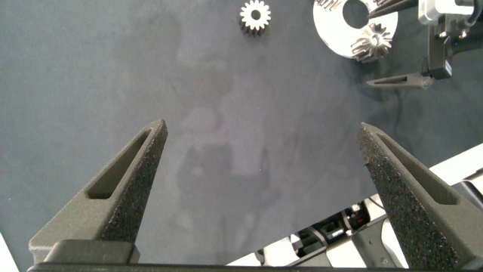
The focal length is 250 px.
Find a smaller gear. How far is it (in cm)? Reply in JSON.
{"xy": [255, 18], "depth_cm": 35.4}
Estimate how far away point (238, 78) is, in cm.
36.1
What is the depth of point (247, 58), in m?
0.363
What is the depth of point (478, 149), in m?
0.450
